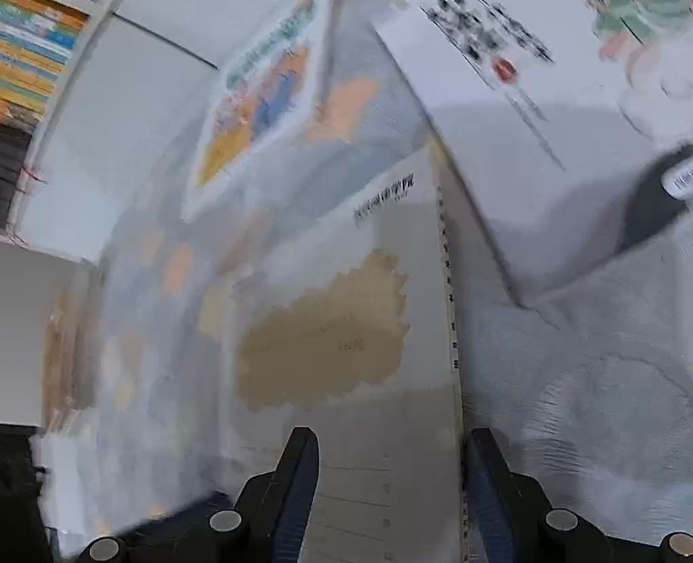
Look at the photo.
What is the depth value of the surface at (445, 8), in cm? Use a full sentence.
The depth of the surface at (445, 8) is 19.8 cm.
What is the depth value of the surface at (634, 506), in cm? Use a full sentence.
The depth of the surface at (634, 506) is 8.8 cm.
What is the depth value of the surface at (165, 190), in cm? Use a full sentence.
The depth of the surface at (165, 190) is 43.3 cm.
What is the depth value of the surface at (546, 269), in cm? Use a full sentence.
The depth of the surface at (546, 269) is 12.8 cm.
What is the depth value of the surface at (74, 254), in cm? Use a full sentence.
The depth of the surface at (74, 254) is 70.4 cm.
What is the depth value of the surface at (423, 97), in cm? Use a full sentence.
The depth of the surface at (423, 97) is 18.7 cm.
